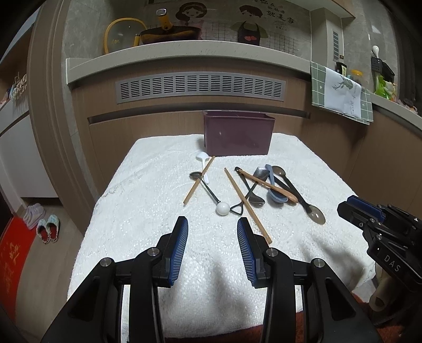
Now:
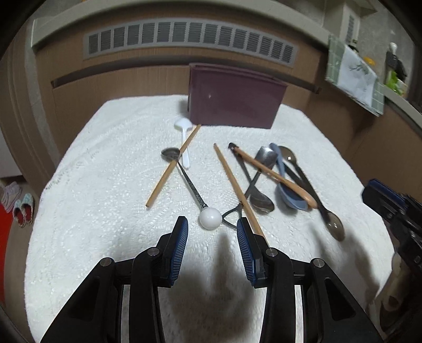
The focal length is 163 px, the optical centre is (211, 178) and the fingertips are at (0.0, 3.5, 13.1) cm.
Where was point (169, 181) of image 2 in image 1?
[196, 191]
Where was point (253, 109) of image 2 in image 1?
[252, 140]
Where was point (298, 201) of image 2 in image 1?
[282, 198]
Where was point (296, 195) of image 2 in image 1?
[282, 195]
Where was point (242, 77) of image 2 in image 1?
[241, 119]
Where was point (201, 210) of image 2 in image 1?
[217, 204]
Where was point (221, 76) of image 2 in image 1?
[226, 119]
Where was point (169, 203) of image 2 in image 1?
[197, 203]
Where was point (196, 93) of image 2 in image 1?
[210, 132]
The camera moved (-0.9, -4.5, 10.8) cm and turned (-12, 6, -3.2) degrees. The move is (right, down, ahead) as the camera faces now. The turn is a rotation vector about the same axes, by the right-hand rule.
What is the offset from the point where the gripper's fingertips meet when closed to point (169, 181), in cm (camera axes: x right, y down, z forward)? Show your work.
In image 1: (196, 191)
Lens distortion: small
Corrected for the turn = (196, 191) rotated by (12, -6, 3.2) degrees = (179, 155)
Disparity in y = 155 − 181 = -26 px
Pixels from centre = 155 − 178 = -23 px
Depth = (focal length × move down − pixels from centre × move ahead) ÷ disparity = (163 × (-4.5) − (-23) × 10.8) ÷ (-26) = (-733.5 − (-248.4)) ÷ (-26) = -485.1 ÷ (-26) = 18.7 cm
Right of the camera = (x − centre x) × depth ÷ focal length = (169 − 211) × 18.7 ÷ 163 = -4.8 cm
Down from the camera = (y − centre y) × depth ÷ focal length = (181 − 178) × 18.7 ÷ 163 = 0.3 cm
Offset = (right, down, depth) − fingertips = (-4.8, 0.3, 18.7) − (0.0, 3.5, 13.1) = (-4.8, -3.2, 5.6) cm
Between the fingers? no
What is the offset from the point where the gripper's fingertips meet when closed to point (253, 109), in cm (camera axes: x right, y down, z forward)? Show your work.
In image 1: (252, 140)
Lens distortion: too large to triangulate
Estimated depth ≈ 28.2 cm
Right of the camera ≈ 8.1 cm
Down from the camera ≈ -13.2 cm
Offset = (right, down, depth) − fingertips = (8.1, -13.2, 28.2) − (0.0, 3.5, 13.1) = (8.1, -16.7, 15.1) cm
Between the fingers? no
